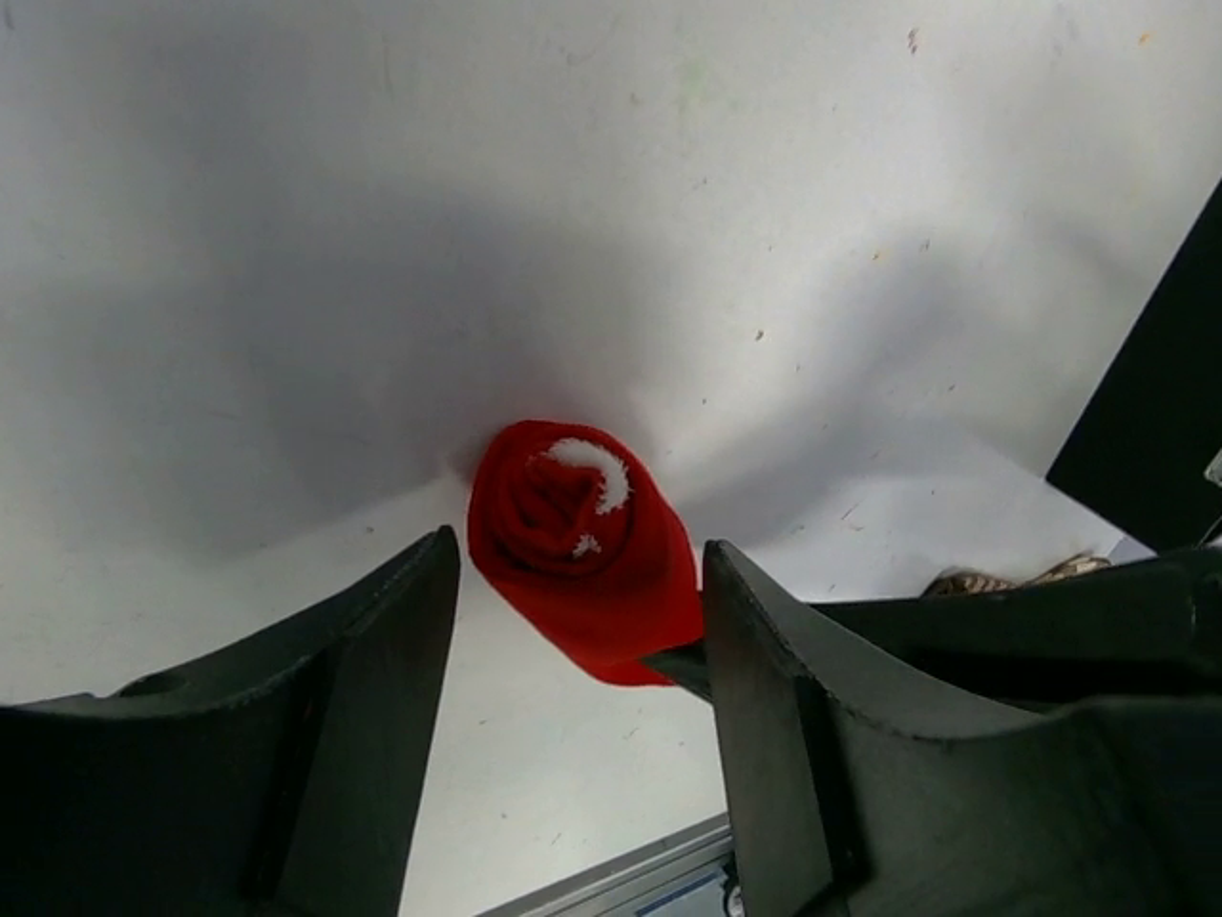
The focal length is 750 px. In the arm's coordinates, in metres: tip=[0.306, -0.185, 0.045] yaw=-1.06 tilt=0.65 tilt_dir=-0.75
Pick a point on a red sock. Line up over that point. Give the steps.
Red sock: at (575, 535)
Where the gripper would land: (526, 495)
Gap right in the image ~ 0.007 m
Gap up in the image ~ -0.008 m
Image right, in the arm's axes = (cos(yaw), sin(yaw)) = (cos(-1.06), sin(-1.06)) = (0.489, -0.872)
Image up, in the arm's axes = (-sin(yaw), cos(yaw)) = (0.872, 0.489)
Move = gap right * image right + gap up * image up = 0.007 * (0.489, -0.872) + (-0.008) * (0.872, 0.489) = (-0.004, -0.010) m
Target = tip + move = (0.306, -0.185) + (-0.004, -0.010) = (0.302, -0.195) m
Length of the move = sqrt((-0.004)**2 + (-0.010)**2) = 0.011 m
Lined up before moving (within 0.02 m)? 0.011 < 0.02, so yes
